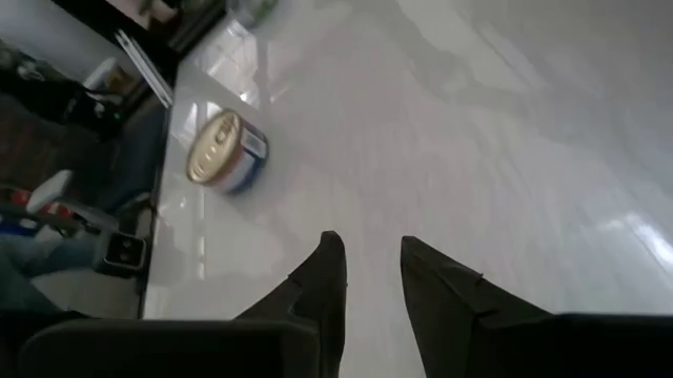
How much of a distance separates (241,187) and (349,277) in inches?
6.84

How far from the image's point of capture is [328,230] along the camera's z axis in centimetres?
26.9

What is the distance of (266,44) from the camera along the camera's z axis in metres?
0.467

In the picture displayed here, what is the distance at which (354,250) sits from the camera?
24.6 centimetres

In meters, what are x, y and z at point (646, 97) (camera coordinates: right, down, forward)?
(0.157, -0.048, 0.173)

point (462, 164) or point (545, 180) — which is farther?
point (462, 164)

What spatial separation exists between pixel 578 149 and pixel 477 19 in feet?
0.446

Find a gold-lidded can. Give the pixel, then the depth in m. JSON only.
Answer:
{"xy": [225, 149], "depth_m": 0.334}

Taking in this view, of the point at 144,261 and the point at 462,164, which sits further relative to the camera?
the point at 144,261

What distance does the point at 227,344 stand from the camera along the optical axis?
3.5 cm

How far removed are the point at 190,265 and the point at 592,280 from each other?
35.2 centimetres

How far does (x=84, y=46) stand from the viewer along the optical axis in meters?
2.743

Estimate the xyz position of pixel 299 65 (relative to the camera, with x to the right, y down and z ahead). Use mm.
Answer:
(-47, -144, 392)

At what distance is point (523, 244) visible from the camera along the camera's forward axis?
0.596ft

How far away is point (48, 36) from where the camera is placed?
8.563 ft

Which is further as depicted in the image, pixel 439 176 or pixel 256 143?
pixel 256 143

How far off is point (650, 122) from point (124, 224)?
534 mm

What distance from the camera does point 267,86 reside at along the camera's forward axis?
418 mm
